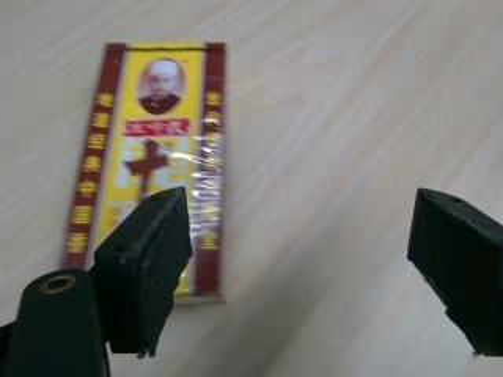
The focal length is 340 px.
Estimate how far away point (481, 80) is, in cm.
19.7
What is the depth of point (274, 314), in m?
0.14
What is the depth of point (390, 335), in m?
0.14
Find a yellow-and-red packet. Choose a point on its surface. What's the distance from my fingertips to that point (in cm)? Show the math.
Where the fingertips would meet: at (299, 211), depth: about 11.4 cm
Yellow-and-red packet: at (153, 151), depth: about 14.1 cm
Forward = object depth - fingertip depth = 14.1 - 11.4 = 2.7 cm
Right of the fingertips: about -5.8 cm
Down from the fingertips: about -2.3 cm
Total distance = sqrt(forward^2 + right^2 + down^2) = sqrt(2.7^2 + (-5.8)^2 + (-2.3)^2) = 6.8 cm
